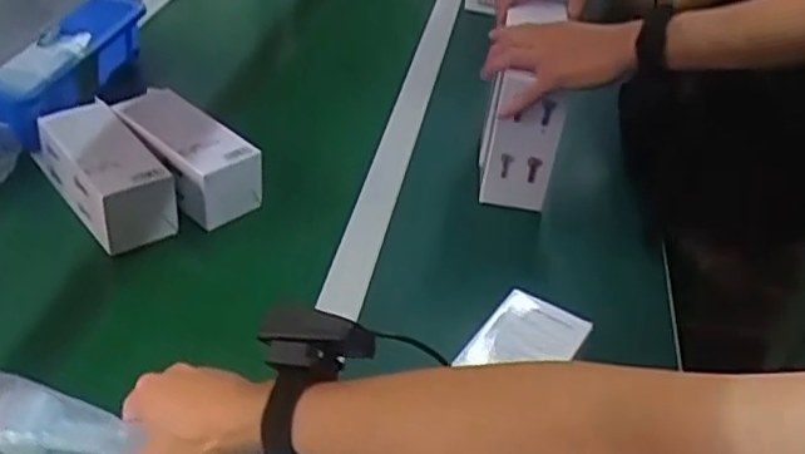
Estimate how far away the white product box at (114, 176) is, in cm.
76.8
